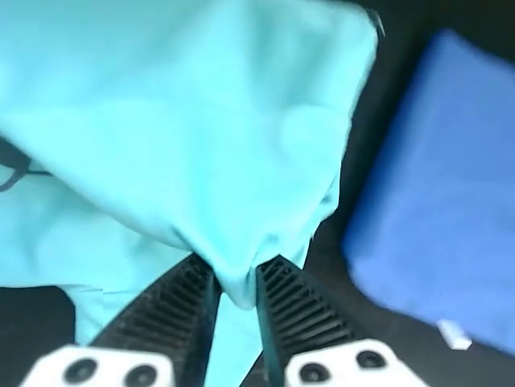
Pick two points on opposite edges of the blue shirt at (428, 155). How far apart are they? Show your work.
Physical size ≈ 16.1 cm
Endpoints: (428, 45), (428, 322)
Apparent size = 322 − 45 = 277 px
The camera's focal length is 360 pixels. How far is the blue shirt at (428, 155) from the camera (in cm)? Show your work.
Depth = focal length × physical size / apparent size = 360 × 16.1 / 277 = 20.9 cm
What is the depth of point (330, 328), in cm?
8.8
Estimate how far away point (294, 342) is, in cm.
8.5
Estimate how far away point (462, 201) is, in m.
0.21
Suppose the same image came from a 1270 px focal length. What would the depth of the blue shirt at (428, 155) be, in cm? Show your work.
Depth = focal length × physical size / apparent size = 1270 × 16.1 / 277 = 73.8 cm
